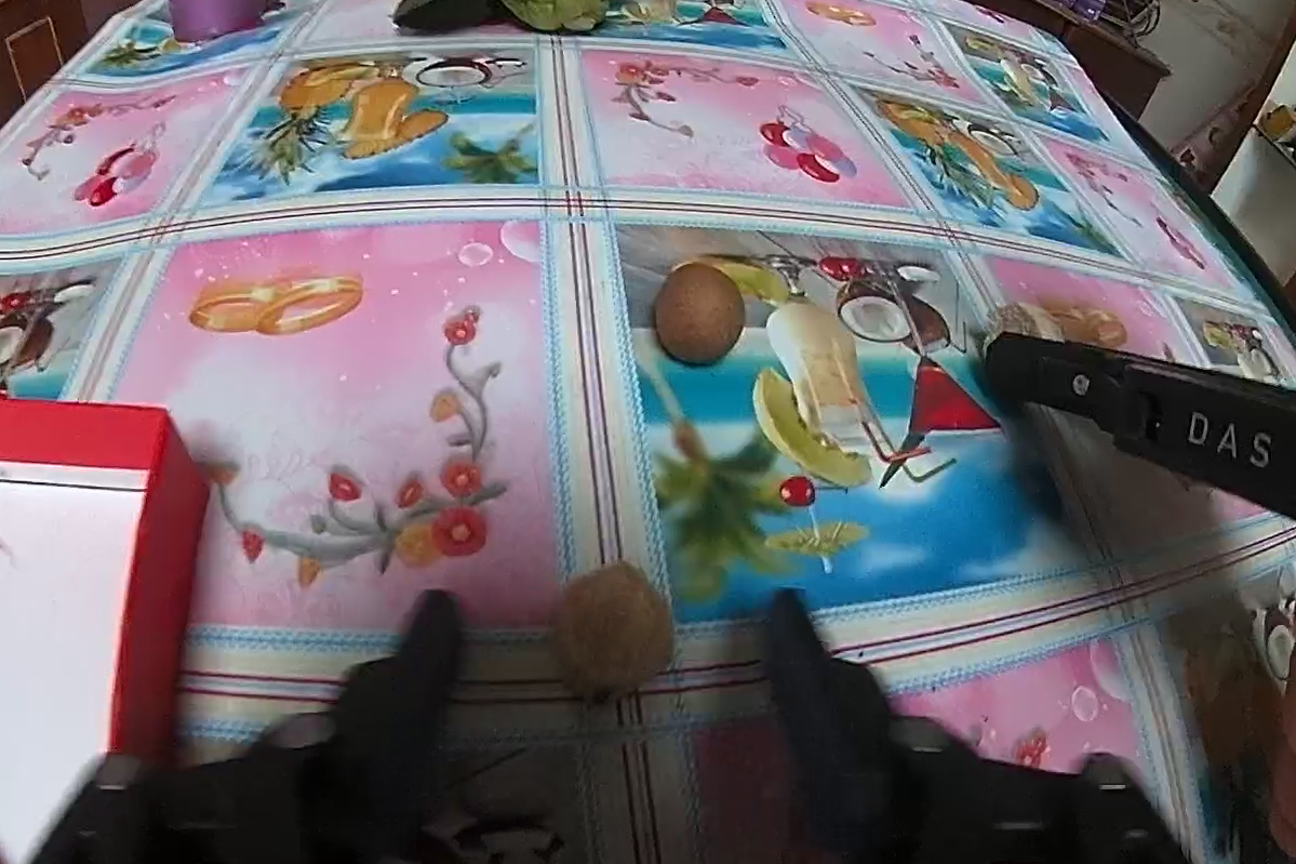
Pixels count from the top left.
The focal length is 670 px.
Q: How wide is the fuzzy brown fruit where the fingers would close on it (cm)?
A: roughly 2.2 centimeters
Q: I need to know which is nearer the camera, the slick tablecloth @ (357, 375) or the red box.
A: the red box
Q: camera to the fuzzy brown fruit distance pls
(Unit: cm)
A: roughly 11.3 centimeters
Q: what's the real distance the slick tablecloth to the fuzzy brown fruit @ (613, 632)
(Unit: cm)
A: roughly 9.3 centimeters
